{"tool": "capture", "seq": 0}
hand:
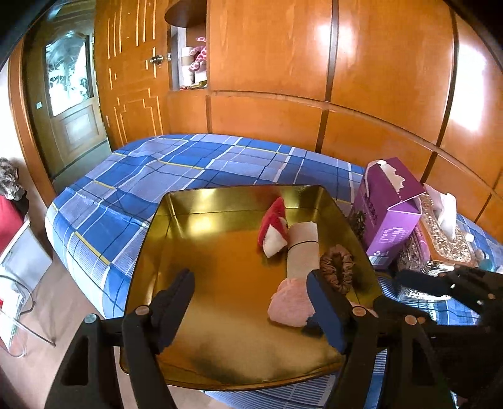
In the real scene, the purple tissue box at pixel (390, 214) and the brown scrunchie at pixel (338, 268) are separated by 0.10 m, point to point.
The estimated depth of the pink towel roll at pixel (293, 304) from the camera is 0.18 m.
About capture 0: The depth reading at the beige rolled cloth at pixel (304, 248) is 0.25 m.
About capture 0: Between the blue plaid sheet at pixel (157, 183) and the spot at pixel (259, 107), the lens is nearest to the blue plaid sheet at pixel (157, 183).
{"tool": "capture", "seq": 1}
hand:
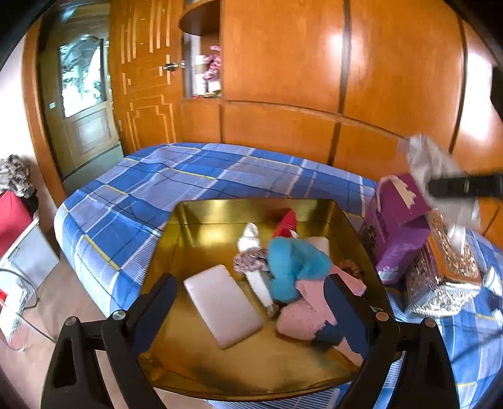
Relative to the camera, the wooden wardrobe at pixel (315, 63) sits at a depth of 0.38 m.
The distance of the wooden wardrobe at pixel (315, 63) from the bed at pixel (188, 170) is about 0.47 m.
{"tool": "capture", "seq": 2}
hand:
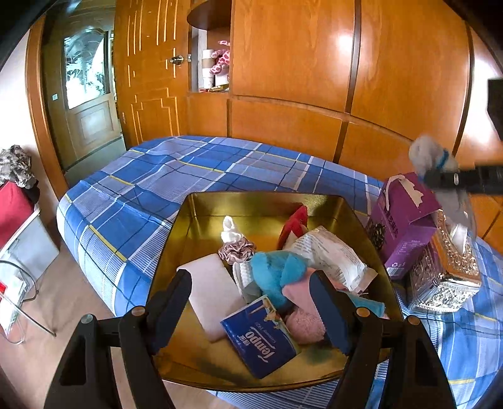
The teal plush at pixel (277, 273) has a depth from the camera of 0.19 m.
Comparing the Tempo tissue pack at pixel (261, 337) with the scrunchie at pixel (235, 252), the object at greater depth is the scrunchie.
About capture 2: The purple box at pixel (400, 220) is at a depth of 0.19 m.
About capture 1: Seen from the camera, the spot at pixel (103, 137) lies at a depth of 2.42 m.
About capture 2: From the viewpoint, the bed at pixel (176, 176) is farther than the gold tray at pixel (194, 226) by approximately 0.13 m.
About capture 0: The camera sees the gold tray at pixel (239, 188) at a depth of 0.32 m.
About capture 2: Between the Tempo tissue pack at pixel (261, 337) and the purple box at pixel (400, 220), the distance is 0.21 m.
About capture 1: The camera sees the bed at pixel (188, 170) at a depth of 0.51 m.
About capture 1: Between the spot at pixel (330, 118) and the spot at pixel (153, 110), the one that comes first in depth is the spot at pixel (330, 118).
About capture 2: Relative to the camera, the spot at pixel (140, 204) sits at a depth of 0.36 m.
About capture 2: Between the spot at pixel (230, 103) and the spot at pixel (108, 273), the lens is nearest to the spot at pixel (108, 273).
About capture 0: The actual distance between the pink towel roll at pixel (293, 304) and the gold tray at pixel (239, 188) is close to 0.20 m.
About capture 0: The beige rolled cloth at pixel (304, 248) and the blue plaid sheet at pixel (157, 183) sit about 0.36 m from each other.
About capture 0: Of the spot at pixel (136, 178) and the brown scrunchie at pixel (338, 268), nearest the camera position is the brown scrunchie at pixel (338, 268).
